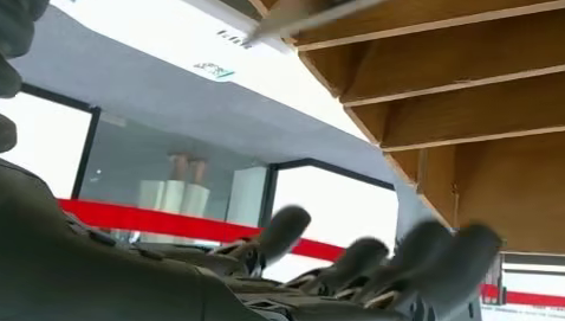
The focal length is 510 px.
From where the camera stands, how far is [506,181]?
198 mm

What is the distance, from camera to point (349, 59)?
0.17m

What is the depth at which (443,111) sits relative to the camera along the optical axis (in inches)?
6.72

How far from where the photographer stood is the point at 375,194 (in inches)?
161.47

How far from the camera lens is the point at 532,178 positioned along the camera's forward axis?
190 millimetres

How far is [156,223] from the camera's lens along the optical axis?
1103 mm

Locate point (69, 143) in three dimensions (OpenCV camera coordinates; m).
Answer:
(-1.244, -0.099, 3.254)

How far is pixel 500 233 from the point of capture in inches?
7.55

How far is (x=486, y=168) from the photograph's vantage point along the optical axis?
0.677 feet

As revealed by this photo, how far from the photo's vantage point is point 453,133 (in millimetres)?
164
